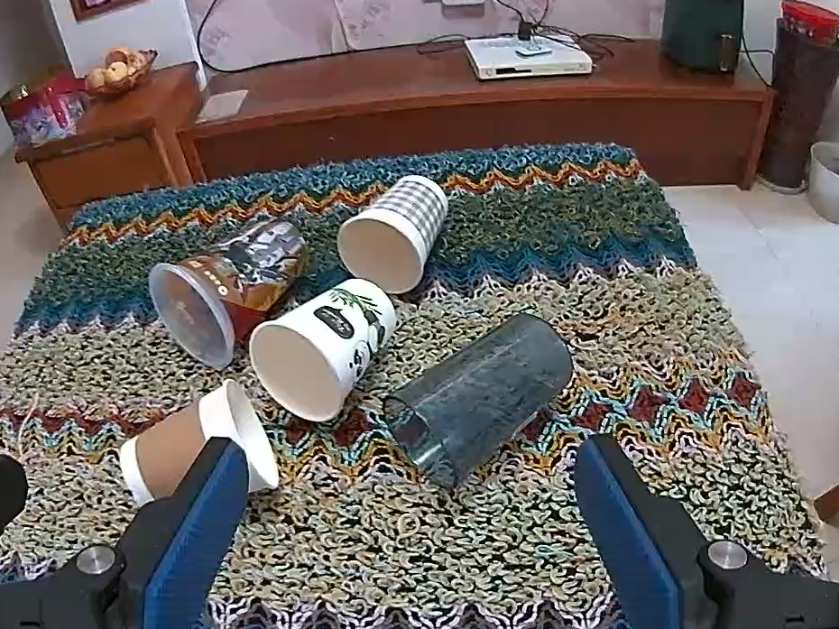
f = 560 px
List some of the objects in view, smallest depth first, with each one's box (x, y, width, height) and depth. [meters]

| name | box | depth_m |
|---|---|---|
| dark glass cup | [383, 313, 190, 175] | 0.285 |
| white paper cup | [119, 379, 161, 126] | 0.287 |
| white paper cup | [249, 278, 149, 143] | 0.326 |
| brown plastic cup | [150, 214, 156, 154] | 0.353 |
| checkered paper cup | [337, 175, 111, 119] | 0.410 |
| white router box | [466, 34, 128, 46] | 1.397 |
| wooden tv cabinet | [180, 40, 593, 149] | 1.405 |

